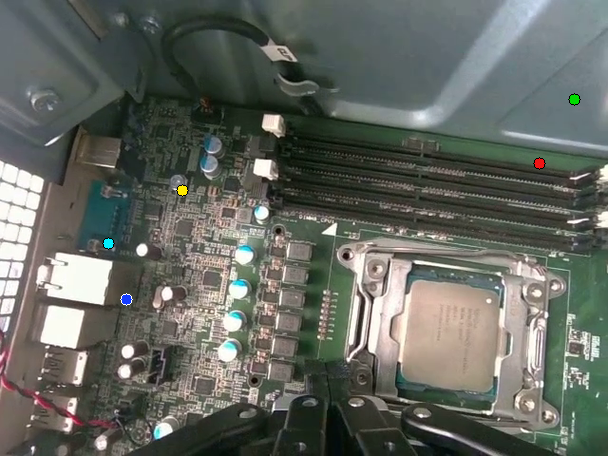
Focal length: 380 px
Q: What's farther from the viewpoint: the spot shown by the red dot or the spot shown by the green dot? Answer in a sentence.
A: Looking at the spot shown by the red dot and the spot shown by the green dot, the one further back is the spot shown by the red dot.
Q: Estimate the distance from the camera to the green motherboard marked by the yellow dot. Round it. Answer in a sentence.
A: The depth of the green motherboard marked by the yellow dot is 7 in.
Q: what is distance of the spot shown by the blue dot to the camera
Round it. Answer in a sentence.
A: The distance between the lens and the spot shown by the blue dot is 7 in.
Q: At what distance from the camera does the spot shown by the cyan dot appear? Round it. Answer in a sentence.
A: The spot shown by the cyan dot sits 7 in from the camera.
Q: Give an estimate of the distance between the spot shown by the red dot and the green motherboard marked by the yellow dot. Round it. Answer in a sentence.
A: The straight-line distance between the spot shown by the red dot and the green motherboard marked by the yellow dot is 7 in.
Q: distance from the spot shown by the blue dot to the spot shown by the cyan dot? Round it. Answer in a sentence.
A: A string stretched from the spot shown by the blue dot to the spot shown by the cyan dot would measure 1 in.
